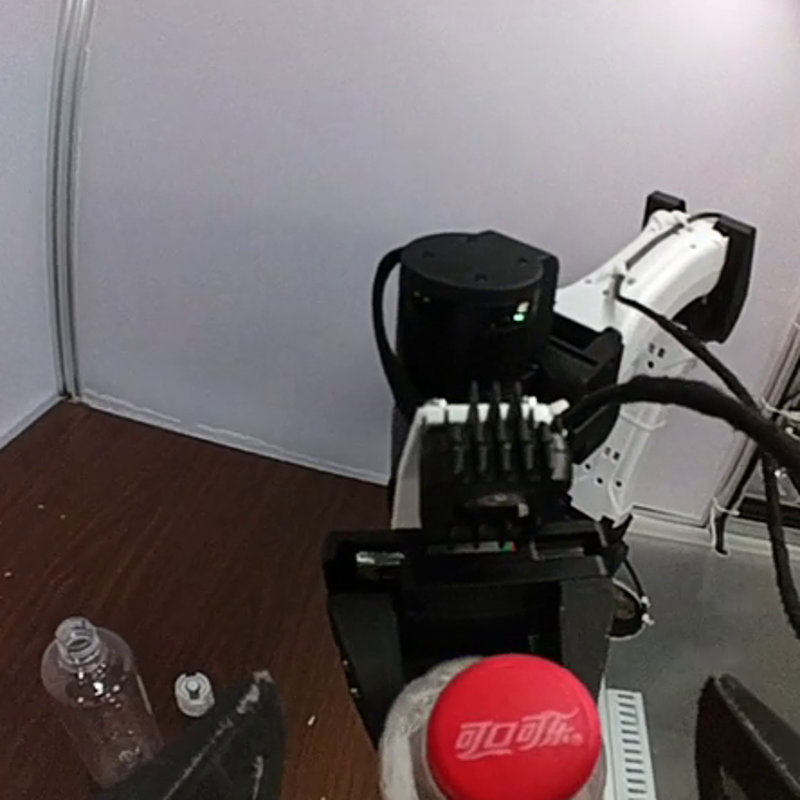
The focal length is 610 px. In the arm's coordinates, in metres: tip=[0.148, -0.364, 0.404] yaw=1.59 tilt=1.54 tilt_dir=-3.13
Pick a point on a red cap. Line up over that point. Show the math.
Red cap: at (514, 723)
Spot straight below the gripper: (491, 712)
Offset right in the image ≈ 0.003 m
Offset up in the image ≈ -0.004 m
Image right, in the arm's axes = (cos(yaw), sin(yaw)) = (cos(1.59), sin(1.59)) = (-0.019, 1.000)
Image up, in the arm's axes = (-sin(yaw), cos(yaw)) = (-1.000, -0.019)
Move = offset right × image right + offset up × image up = 0.003 × (-0.019, 1.000) + (-0.004) × (-1.000, -0.019) = (0.004, 0.003) m
New position = tip + move = (0.148, -0.364) + (0.004, 0.003) = (0.152, -0.361) m
Distance to move = √(0.004² + 0.003²) = 0.005 m
Already lined up (within 0.02 m)? 0.005 < 0.02, so yes
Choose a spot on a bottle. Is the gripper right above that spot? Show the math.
Bottle: at (90, 676)
Spot straight below the gripper: (491, 712)
Offset right in the image ≈ -0.203 m
Offset up in the image ≈ 0.125 m
Image right, in the arm's axes = (cos(yaw), sin(yaw)) = (cos(1.59), sin(1.59)) = (-0.019, 1.000)
Image up, in the arm's axes = (-sin(yaw), cos(yaw)) = (-1.000, -0.019)
Move = offset right × image right + offset up × image up = -0.203 × (-0.019, 1.000) + 0.125 × (-1.000, -0.019) = (-0.121, -0.205) m
New position = tip + move = (0.148, -0.364) + (-0.121, -0.205) = (0.027, -0.569) m
Distance to move = √((-0.121)² + (-0.205)²) = 0.238 m
Lined up (within 0.02 m)? 0.238 ≥ 0.02, so no
